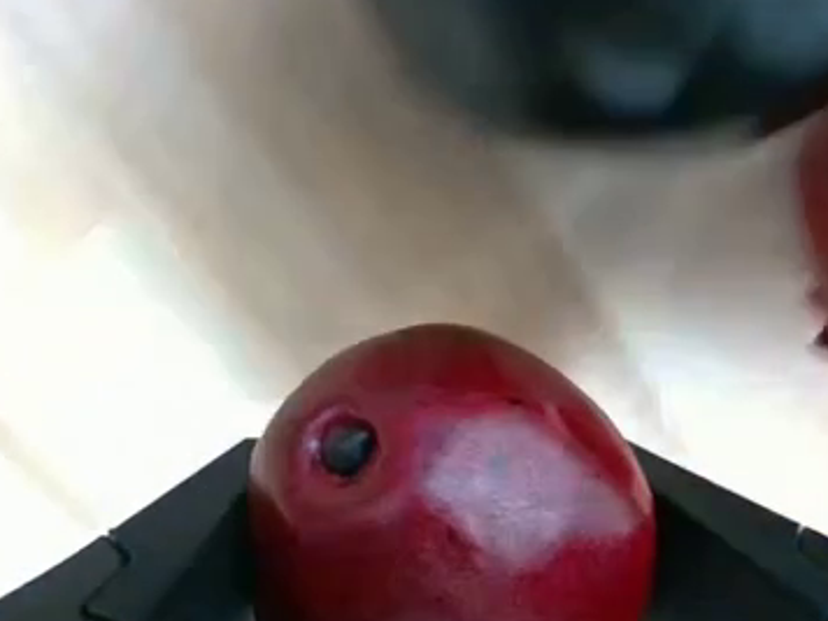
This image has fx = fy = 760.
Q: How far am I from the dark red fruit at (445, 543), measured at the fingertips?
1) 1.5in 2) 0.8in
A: 1
